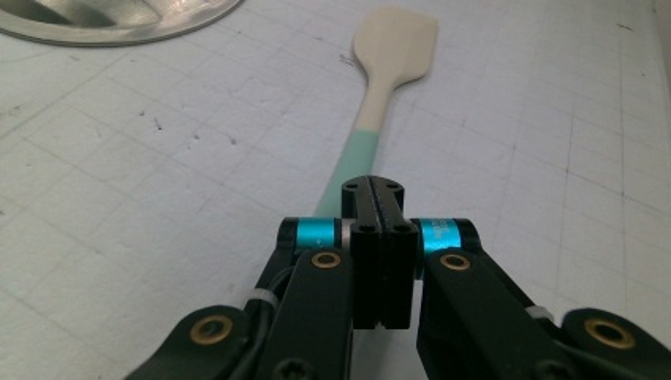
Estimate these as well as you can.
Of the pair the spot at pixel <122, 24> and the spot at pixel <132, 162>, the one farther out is the spot at pixel <122, 24>.
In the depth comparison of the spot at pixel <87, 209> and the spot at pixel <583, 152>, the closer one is the spot at pixel <87, 209>.
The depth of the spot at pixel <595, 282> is 119 millimeters.
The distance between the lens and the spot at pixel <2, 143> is 121 millimeters.
